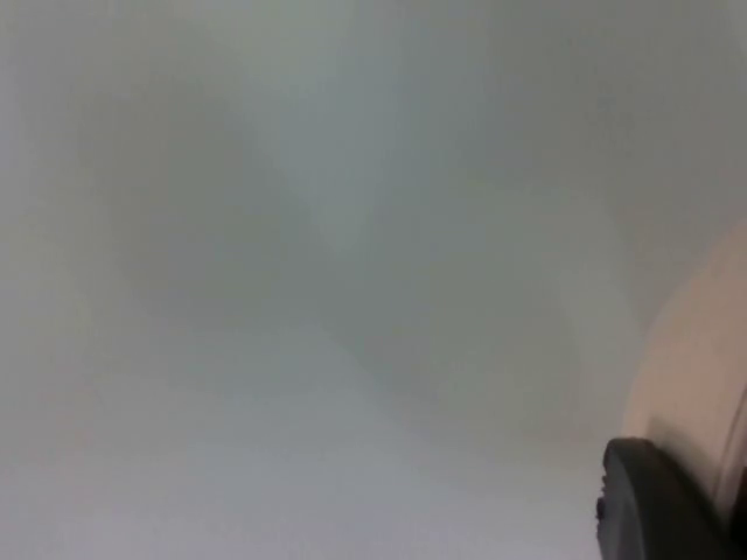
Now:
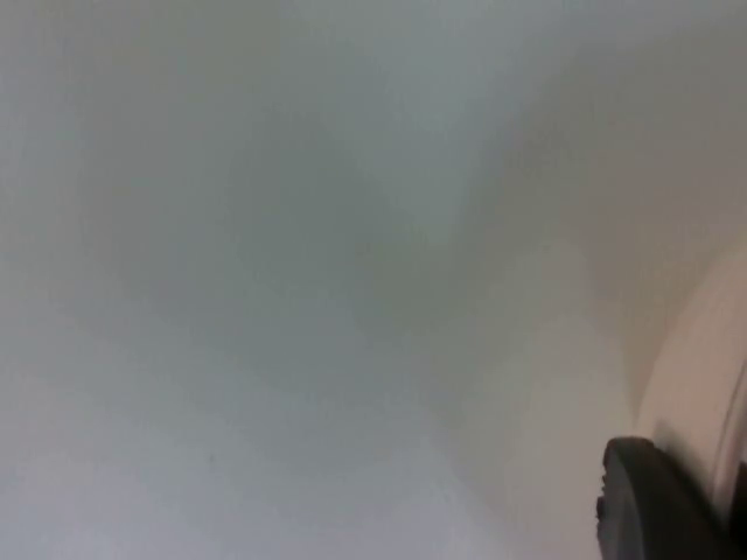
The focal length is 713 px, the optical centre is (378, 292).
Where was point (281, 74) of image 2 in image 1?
out of view
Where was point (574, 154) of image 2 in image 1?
[137, 136]
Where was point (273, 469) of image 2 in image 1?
out of view
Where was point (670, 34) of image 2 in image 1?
[186, 43]
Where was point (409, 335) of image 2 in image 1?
[45, 282]
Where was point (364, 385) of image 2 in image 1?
[20, 323]
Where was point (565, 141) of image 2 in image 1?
[129, 128]
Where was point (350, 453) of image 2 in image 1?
[20, 374]
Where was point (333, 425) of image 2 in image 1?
[3, 355]
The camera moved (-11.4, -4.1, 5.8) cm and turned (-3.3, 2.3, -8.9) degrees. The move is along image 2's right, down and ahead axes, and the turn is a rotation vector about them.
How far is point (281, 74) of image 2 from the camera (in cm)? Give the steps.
Same point in image 1: out of view, so can't triangulate
Depth ≈ 14.7 cm
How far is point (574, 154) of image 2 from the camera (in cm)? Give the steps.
Same point in image 1: (137, 136)
Lens distortion: small
Corrected for the turn = (137, 136) rotated by (3.3, -2.3, 8.9) degrees = (132, 51)
Disparity in x = 132 - 574 = -442 px
Pixels from centre = 132 - 378 = -246 px
Depth = (focal length * move right - pixels from centre * move ahead) / disparity = (713 * (-11.4) - (-246) * 5.8) / (-442) = (-8128.2 - (-1426.8)) / (-442) = -6701.4 / (-442) = 15.2 cm
